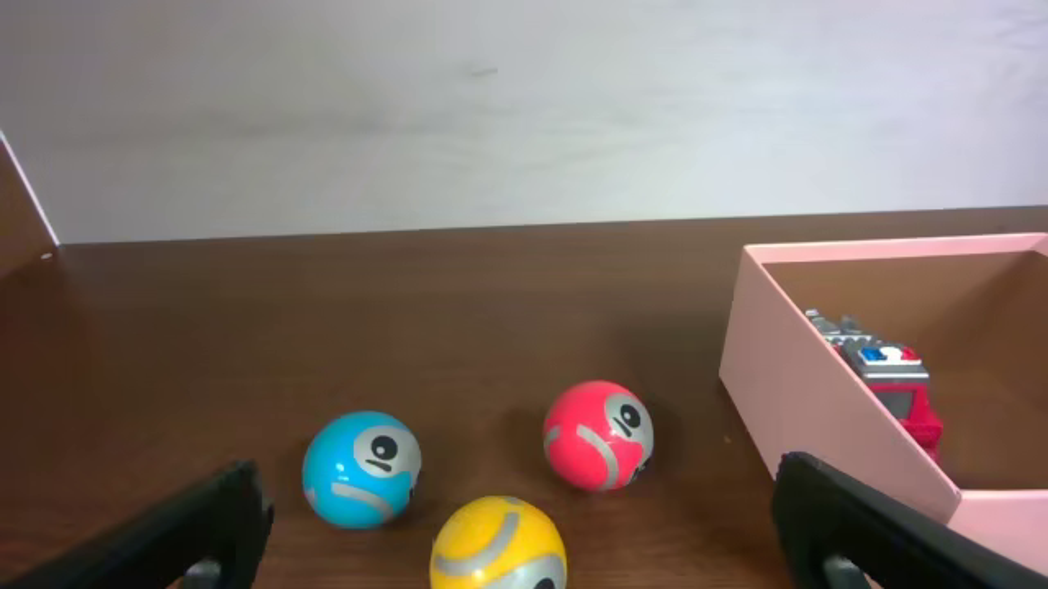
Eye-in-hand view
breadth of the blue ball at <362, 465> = 0.056 m
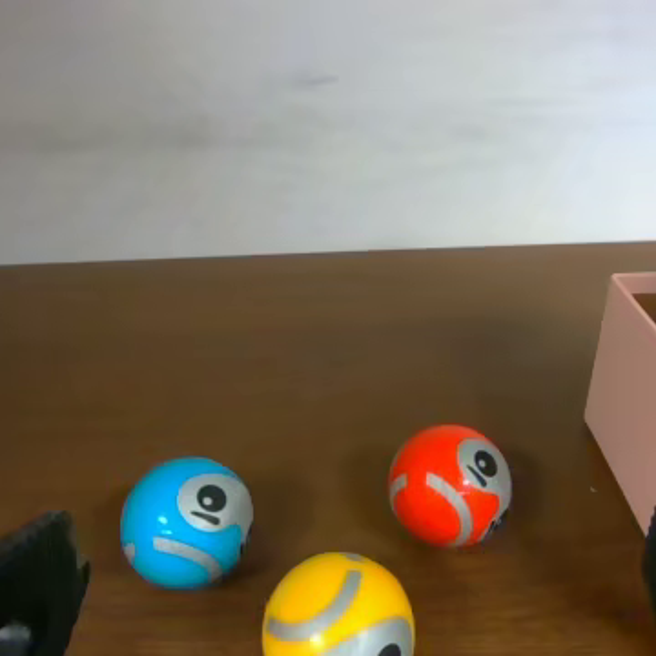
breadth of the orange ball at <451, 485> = 0.055 m
